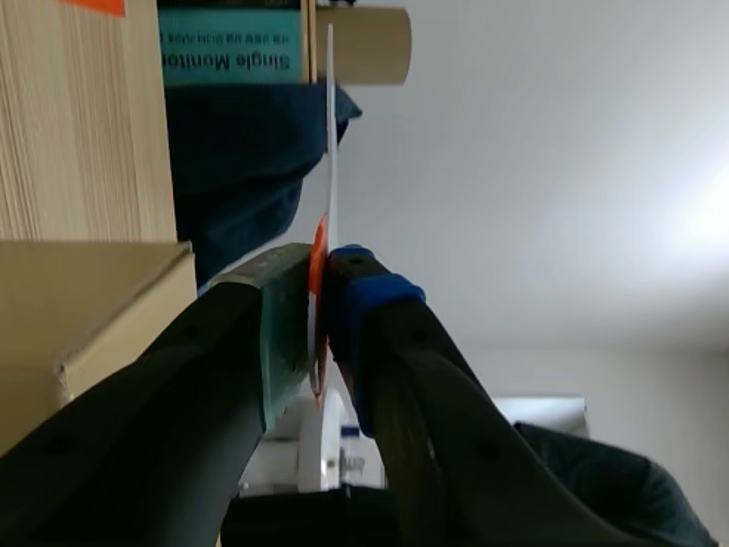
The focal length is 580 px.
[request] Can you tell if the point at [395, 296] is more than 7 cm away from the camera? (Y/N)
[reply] Y
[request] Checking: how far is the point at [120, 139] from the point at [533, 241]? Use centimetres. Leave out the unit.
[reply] 148.2
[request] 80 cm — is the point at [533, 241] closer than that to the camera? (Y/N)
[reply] N
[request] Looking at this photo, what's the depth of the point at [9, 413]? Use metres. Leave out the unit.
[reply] 0.136
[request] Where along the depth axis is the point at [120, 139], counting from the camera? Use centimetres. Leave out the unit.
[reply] 39.2
